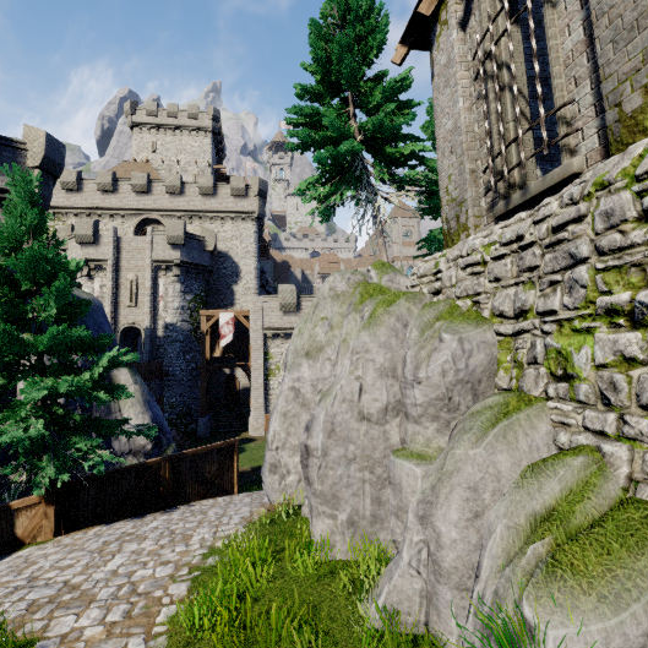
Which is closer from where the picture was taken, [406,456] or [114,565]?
[406,456]

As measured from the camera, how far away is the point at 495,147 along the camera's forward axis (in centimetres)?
663

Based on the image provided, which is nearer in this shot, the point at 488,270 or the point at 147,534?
the point at 488,270

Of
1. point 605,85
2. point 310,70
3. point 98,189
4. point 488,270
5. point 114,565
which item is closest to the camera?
point 605,85

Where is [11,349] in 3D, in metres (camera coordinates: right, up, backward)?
(-8.21, -0.65, -10.29)

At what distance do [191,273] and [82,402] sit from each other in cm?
1999

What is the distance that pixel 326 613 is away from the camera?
4.93m

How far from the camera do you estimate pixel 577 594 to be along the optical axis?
2.93m

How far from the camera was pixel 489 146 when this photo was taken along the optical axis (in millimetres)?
6543

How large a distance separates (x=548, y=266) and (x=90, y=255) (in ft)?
113

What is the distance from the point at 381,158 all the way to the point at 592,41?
31.3 feet

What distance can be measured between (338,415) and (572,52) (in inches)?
242

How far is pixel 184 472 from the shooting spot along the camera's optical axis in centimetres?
1315

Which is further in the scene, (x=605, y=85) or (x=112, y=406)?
(x=112, y=406)

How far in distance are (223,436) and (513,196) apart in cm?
2867

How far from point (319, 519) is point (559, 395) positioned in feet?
13.3

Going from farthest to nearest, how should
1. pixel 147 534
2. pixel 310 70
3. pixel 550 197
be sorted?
pixel 310 70
pixel 147 534
pixel 550 197

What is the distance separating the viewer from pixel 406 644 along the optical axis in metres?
4.02

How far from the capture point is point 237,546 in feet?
22.5

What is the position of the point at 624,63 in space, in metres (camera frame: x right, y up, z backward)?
(3.30, 2.88, -4.19)

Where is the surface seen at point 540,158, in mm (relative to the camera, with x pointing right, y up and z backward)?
(5028, 3851, -8930)

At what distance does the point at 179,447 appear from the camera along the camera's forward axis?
89.4ft

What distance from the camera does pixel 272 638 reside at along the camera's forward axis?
4.40 m
